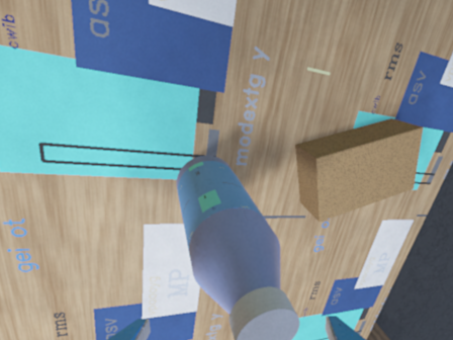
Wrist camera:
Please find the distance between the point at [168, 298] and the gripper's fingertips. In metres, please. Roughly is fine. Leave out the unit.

0.20

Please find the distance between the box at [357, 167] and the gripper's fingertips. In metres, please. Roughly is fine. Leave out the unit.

0.18

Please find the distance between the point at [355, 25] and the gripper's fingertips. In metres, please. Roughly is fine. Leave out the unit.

0.26

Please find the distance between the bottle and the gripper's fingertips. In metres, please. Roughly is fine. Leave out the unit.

0.04

